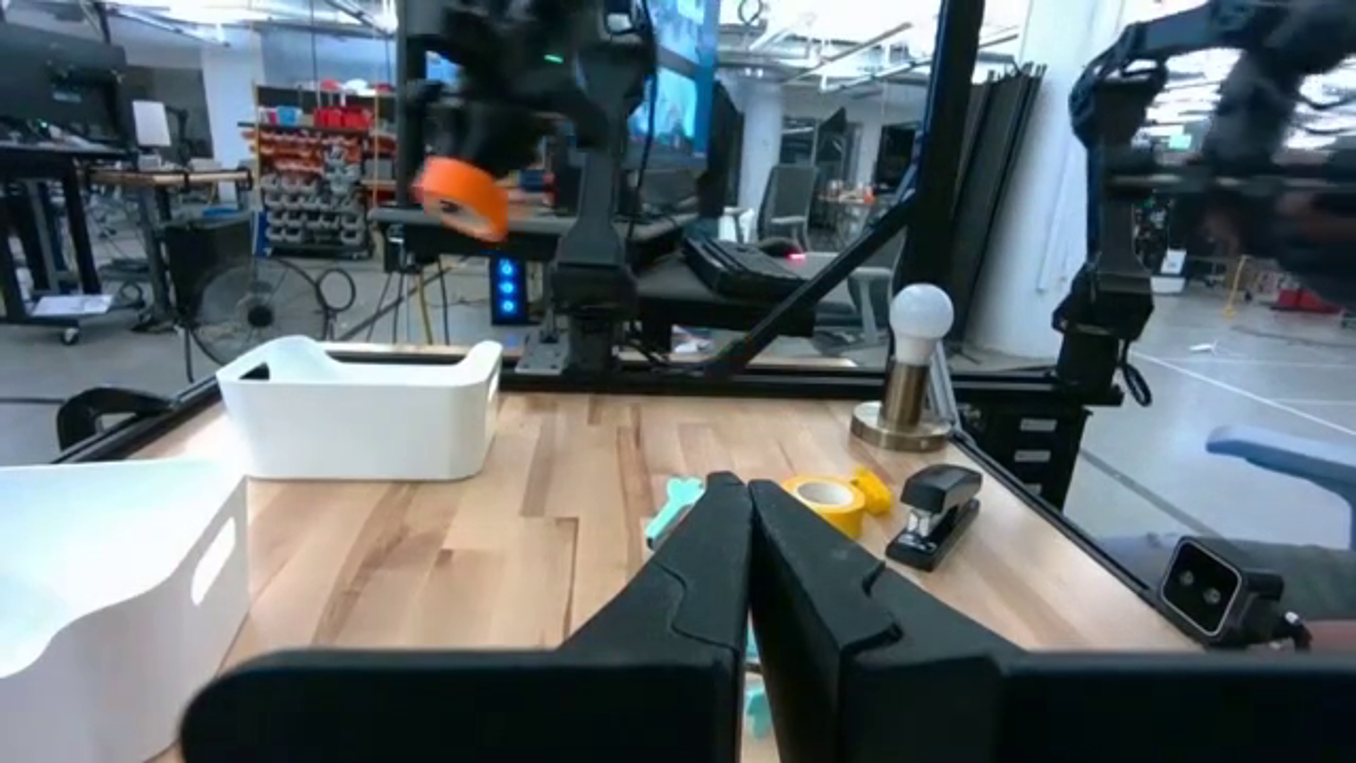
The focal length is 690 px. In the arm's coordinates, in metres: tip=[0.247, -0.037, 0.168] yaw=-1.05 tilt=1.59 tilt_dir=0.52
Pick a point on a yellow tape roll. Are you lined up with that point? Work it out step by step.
Yellow tape roll: at (827, 494)
Spot straight below the gripper: below the image
Error right in the image ~ 0.087 m
Error up in the image ~ 0.282 m
Image right, in the arm's axes = (cos(yaw), sin(yaw)) = (cos(-1.05), sin(-1.05)) = (0.498, -0.867)
Image up, in the arm's axes = (-sin(yaw), cos(yaw)) = (0.867, 0.498)
Move = error right * image right + error up * image up = 0.087 * (0.498, -0.867) + 0.282 * (0.867, 0.498) = (0.288, 0.065) m
Target = tip + move = (0.247, -0.037) + (0.288, 0.065) = (0.535, 0.028) m
Distance to move = sqrt(0.288**2 + 0.065**2) = 0.295 m
Lined up (within 0.02 m)? 0.295 >= 0.02, so no
